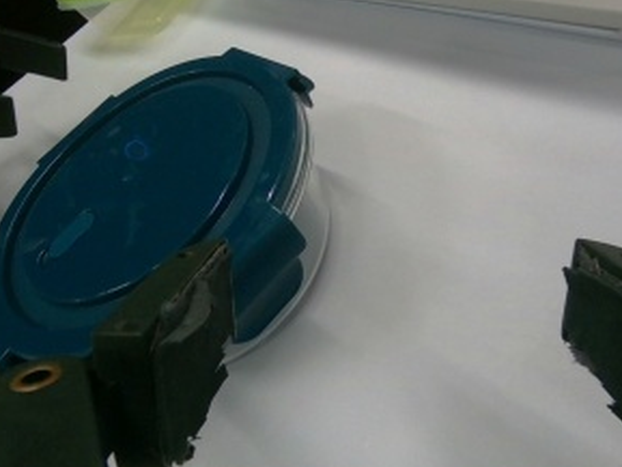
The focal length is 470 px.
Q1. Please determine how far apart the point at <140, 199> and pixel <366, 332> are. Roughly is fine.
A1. Roughly 104 mm.

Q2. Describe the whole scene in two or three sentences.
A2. A round container with a glossy teal lid rests on a plain white surface on the left side of the view. Two dark, ragged-edged gripper jaws reach in from the lower left and the right. A pale yellow-green object is partly visible at the top left, and a light-coloured edge runs along the top right.

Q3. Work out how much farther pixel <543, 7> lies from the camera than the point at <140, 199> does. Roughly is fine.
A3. by 42 mm

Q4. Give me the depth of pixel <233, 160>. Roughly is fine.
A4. 176 mm or so.

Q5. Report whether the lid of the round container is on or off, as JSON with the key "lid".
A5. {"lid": "on"}

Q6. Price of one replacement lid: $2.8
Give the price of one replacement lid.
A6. $2.8

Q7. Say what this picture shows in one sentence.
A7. A round container with a dark blue-green clip-on lid sits on a white surface, with the worn dark jaws of a gripper in the foreground.

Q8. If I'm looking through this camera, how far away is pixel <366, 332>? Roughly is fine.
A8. Depth: 193 mm.

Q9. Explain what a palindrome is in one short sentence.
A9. A palindrome is a word or phrase that reads the same forwards and backwards.

